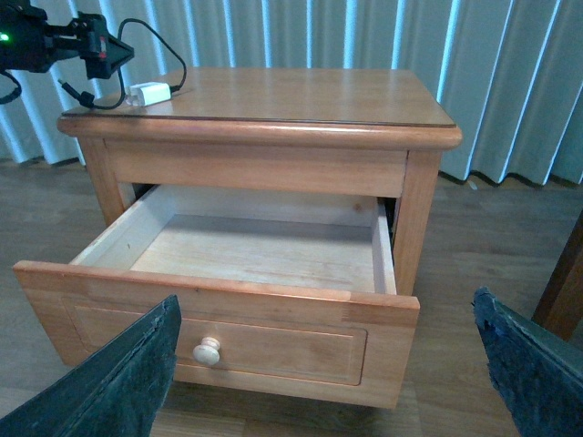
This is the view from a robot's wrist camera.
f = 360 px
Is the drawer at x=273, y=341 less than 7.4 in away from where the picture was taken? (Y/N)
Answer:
N
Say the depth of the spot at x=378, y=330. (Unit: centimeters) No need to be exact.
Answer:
30 cm
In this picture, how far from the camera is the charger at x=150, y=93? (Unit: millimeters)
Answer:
473 mm
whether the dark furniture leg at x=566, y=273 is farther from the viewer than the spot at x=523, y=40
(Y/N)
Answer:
N
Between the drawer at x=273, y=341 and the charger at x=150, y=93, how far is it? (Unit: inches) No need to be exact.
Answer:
14 in
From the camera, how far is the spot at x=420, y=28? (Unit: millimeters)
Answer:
1119 mm
